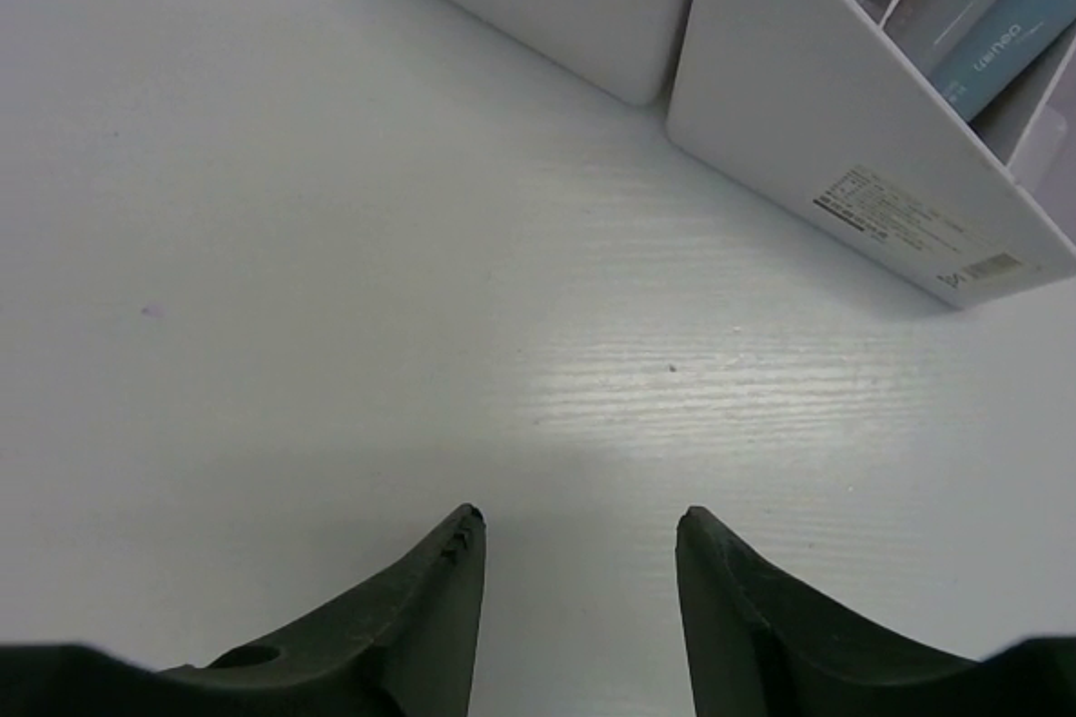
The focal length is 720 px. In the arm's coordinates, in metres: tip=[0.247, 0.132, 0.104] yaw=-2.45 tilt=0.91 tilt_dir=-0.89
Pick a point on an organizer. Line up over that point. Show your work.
Organizer: pixel (801, 98)
Where the gripper would land: (581, 496)
Offset right in the image ≈ 0.064 m
Offset up in the image ≈ 0.115 m
Image right, in the arm's axes = (cos(yaw), sin(yaw)) = (cos(-2.45), sin(-2.45)) = (-0.770, -0.638)
Image up, in the arm's axes = (-sin(yaw), cos(yaw)) = (0.638, -0.770)
Move = offset right * image right + offset up * image up = 0.064 * (-0.770, -0.638) + 0.115 * (0.638, -0.770) = (0.024, -0.129) m
New position = tip + move = (0.247, 0.132) + (0.024, -0.129) = (0.271, 0.003) m
Distance to move = sqrt(0.024^2 + (-0.129)^2) = 0.131 m
Lined up already (within 0.02 m)? 0.131 >= 0.02, so no
